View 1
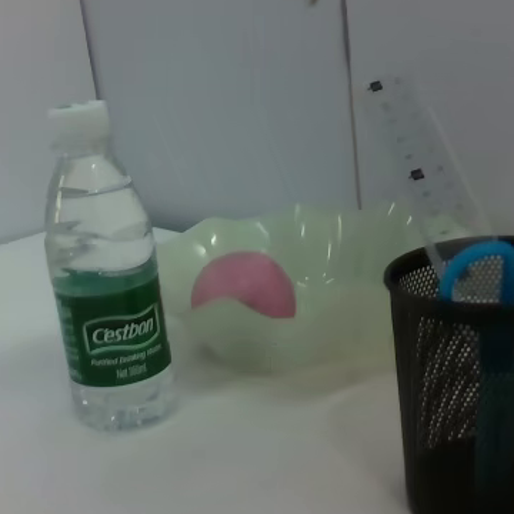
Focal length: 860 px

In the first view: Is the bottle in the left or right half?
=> left
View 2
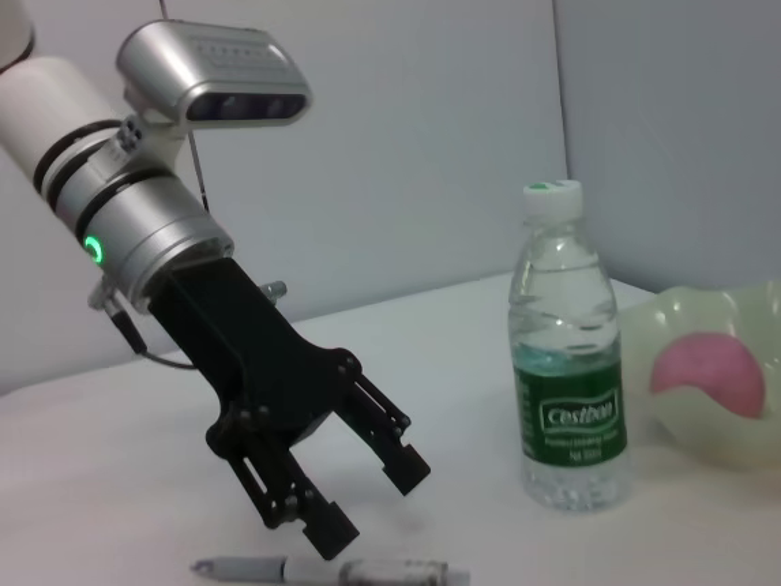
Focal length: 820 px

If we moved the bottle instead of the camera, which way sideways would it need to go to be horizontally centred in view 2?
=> left
